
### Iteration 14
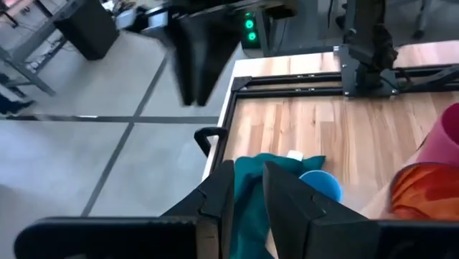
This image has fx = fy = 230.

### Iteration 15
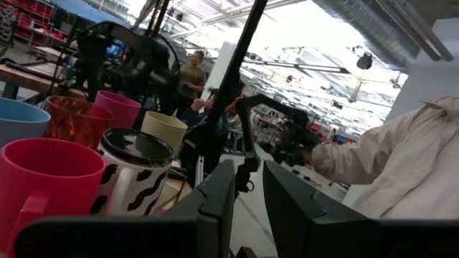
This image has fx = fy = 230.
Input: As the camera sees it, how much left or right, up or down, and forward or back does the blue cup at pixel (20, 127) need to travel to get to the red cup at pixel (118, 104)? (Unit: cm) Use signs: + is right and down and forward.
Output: (3.2, -4.3, 15.2)
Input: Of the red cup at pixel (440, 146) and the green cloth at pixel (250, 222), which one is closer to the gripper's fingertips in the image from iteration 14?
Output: red cup
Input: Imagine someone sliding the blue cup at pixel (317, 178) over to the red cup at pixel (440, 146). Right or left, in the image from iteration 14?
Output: right
